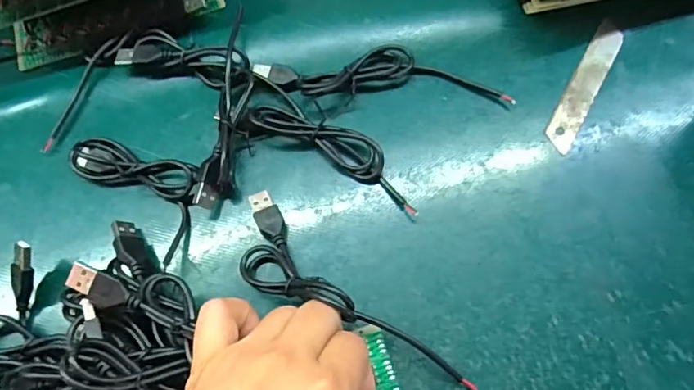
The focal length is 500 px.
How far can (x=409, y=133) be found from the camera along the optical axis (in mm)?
302

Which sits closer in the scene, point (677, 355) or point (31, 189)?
point (677, 355)

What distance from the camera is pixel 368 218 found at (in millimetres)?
283

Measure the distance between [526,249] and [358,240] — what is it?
0.092 metres

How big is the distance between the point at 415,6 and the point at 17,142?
10.70 inches

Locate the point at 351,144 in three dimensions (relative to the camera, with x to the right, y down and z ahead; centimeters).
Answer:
(0.3, -3.0, 29.4)

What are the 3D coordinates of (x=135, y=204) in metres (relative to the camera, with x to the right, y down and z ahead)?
(-0.126, 0.006, 0.296)

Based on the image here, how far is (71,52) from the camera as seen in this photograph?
33.9cm

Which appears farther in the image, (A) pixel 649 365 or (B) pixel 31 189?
(B) pixel 31 189

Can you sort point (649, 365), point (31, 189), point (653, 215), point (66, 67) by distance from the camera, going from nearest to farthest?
1. point (649, 365)
2. point (653, 215)
3. point (31, 189)
4. point (66, 67)

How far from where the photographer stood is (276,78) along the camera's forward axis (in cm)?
31.3

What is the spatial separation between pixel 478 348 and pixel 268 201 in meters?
0.138

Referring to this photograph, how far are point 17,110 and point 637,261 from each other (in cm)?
38.5

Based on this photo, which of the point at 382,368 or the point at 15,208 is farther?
the point at 15,208

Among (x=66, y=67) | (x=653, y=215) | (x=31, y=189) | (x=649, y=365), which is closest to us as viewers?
(x=649, y=365)

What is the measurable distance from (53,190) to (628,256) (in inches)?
13.15

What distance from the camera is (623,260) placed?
10.52 inches

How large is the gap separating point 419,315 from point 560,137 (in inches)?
5.32

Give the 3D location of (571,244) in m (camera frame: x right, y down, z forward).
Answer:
(0.123, 0.027, 0.272)

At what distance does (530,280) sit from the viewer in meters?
0.267

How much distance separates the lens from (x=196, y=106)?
0.318m

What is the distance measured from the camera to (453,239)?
0.279 meters

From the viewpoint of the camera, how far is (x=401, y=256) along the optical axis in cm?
27.6
